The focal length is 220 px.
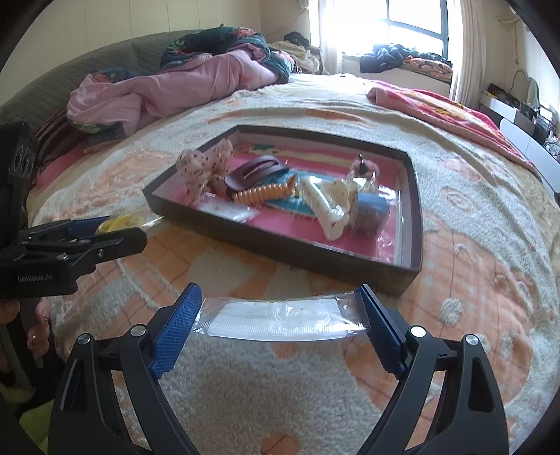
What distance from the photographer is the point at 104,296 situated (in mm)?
158

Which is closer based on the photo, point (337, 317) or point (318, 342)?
point (337, 317)

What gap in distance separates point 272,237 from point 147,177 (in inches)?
12.02

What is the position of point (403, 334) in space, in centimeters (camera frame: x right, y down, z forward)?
(4.9, 4.1, 6.7)

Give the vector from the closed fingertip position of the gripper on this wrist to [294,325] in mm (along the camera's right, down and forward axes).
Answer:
(7, 10, -31)

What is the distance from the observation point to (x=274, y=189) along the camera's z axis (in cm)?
23.7

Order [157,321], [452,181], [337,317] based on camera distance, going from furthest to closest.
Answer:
[452,181] > [337,317] > [157,321]

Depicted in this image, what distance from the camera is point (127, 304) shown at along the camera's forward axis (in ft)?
0.50

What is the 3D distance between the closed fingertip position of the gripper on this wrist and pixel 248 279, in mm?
53

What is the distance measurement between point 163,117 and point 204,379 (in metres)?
0.89

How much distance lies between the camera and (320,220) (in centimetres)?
20.6

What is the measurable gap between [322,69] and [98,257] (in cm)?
260.3

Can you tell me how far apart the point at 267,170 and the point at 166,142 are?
0.37 metres

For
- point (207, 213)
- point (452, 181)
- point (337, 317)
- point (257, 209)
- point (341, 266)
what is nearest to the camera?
point (337, 317)

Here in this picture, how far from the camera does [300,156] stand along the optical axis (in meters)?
0.32

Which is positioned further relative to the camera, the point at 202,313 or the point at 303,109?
the point at 303,109

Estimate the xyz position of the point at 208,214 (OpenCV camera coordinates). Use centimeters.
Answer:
(-6.1, -1.4, 18.2)

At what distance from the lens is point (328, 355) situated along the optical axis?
0.13 m

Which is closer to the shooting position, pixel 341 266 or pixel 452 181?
pixel 341 266

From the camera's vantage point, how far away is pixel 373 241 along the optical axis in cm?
19.8

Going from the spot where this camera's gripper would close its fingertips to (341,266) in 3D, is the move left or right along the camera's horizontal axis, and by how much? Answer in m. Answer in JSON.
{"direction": "right", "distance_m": 0.047}

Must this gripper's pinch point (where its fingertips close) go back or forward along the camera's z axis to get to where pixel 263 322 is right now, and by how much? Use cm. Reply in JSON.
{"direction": "back", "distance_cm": 2.7}

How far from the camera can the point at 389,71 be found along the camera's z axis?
174.5 centimetres

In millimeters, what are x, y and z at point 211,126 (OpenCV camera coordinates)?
(-176, -275, 510)

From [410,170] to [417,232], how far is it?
0.392ft

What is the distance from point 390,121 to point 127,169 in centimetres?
65.5

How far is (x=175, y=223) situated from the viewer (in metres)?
0.23
